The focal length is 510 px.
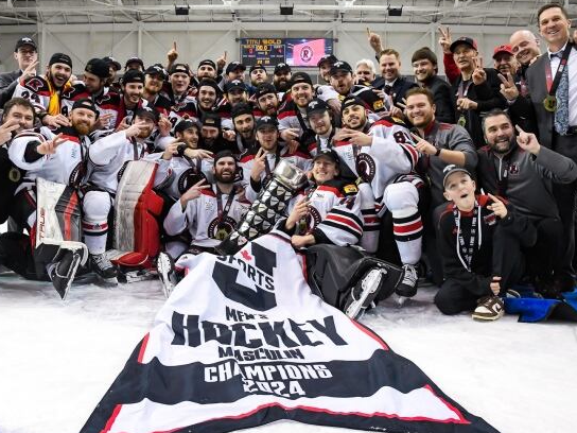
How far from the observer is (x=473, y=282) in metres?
2.57

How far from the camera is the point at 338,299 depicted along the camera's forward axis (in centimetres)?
253

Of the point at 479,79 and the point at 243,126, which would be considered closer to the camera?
the point at 479,79

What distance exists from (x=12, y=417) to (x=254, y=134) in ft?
9.56

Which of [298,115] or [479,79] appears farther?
[298,115]

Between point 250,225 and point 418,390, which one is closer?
point 418,390

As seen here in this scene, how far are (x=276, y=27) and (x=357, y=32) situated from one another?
242 centimetres

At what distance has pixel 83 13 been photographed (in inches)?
562

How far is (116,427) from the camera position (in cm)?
131

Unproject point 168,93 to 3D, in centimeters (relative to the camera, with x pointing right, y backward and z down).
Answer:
(-116, -484, -118)

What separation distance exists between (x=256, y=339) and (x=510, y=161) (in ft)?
6.19

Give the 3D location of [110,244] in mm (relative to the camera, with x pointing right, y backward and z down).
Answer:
(-1285, -3639, 203)

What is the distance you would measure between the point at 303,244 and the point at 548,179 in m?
1.46

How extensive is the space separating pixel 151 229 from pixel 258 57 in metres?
12.1

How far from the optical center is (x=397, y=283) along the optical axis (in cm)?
259

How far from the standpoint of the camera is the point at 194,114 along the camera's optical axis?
14.8 ft

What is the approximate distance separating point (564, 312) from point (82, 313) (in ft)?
7.74

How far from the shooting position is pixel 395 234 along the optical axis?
117 inches

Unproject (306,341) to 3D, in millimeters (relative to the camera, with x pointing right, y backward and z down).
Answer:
(70, -2026, 499)

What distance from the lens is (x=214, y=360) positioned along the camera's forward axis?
179 cm

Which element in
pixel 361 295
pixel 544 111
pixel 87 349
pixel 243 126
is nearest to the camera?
pixel 87 349

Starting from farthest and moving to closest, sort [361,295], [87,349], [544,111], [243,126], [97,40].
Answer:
1. [97,40]
2. [243,126]
3. [544,111]
4. [361,295]
5. [87,349]

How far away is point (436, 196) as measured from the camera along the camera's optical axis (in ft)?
10.2
